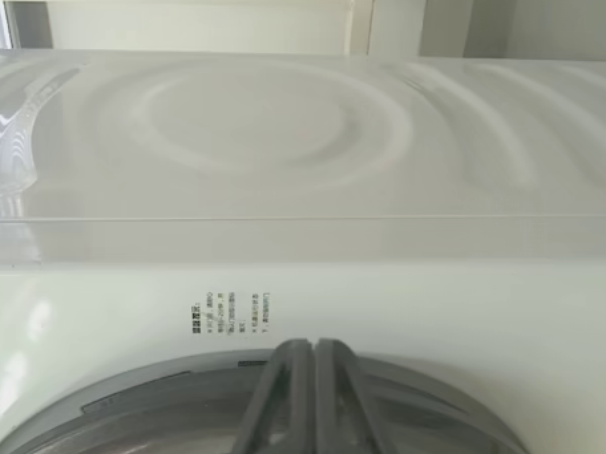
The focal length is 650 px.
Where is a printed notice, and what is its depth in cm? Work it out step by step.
Position in the image: (227, 311)
Edge pixels: (190, 313), (273, 313)
Apparent size = 273 - 190 = 83 px
Real size ≈ 5.0 cm
Depth = focal length · real size / apparent size = 650 · 5.0 / 83 = 39.2 cm
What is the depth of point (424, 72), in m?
0.769
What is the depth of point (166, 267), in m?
0.380
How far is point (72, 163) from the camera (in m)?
0.485
